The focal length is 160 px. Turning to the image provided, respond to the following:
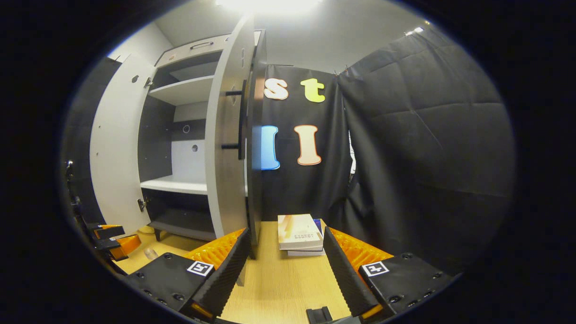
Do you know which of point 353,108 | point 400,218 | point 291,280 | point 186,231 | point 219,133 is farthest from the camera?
point 353,108

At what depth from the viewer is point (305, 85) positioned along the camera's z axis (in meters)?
0.976

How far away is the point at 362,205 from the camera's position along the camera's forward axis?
2.614 ft

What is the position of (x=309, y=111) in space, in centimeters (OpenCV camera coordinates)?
(14.6, -38.5, 95.3)

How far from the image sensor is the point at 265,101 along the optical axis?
0.888 metres

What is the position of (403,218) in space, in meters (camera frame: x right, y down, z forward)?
(0.541, 0.294, 0.500)

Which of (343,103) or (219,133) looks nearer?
(219,133)

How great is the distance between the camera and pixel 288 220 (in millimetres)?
645

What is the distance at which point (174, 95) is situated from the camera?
0.488 m

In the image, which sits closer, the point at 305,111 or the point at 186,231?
the point at 186,231

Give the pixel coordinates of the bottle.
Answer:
(151, 254)

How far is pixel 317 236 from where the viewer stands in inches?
20.03

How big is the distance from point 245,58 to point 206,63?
444 mm

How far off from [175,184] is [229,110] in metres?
0.429

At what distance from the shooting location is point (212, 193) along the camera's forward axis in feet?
0.618

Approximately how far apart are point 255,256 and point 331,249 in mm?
534

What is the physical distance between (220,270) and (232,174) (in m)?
0.234

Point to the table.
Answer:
(282, 291)

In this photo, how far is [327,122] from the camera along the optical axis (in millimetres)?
983
